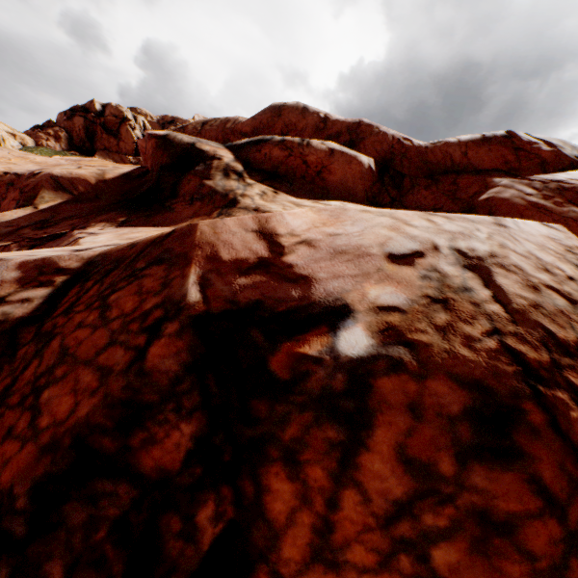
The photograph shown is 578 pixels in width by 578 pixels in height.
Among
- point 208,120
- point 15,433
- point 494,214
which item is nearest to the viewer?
point 15,433

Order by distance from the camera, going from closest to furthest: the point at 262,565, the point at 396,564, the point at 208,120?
the point at 396,564, the point at 262,565, the point at 208,120

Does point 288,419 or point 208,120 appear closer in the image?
point 288,419

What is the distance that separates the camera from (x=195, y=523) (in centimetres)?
312

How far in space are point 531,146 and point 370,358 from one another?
17.9 meters

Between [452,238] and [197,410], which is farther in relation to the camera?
[452,238]

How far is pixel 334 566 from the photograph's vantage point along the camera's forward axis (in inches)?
112

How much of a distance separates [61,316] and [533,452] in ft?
18.3

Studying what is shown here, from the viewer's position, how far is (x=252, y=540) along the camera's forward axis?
10.3 ft

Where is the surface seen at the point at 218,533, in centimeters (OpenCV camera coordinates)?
(-73, 252, 324)

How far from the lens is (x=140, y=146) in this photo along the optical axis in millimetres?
24106

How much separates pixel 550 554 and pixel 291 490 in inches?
80.8

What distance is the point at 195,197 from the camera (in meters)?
11.4

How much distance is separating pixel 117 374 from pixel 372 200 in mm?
13634

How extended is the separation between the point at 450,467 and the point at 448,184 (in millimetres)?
14604

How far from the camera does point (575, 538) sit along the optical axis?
2366 mm

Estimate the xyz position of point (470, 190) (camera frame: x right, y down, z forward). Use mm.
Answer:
(8071, -4407, 13545)

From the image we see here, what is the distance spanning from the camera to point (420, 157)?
15.6 m

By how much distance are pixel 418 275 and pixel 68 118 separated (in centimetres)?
7990

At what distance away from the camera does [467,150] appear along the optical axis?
1545cm

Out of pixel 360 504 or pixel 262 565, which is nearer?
pixel 360 504

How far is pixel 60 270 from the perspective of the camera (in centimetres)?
547

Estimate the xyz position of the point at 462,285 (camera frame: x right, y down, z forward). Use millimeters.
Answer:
(2087, -47, 3681)
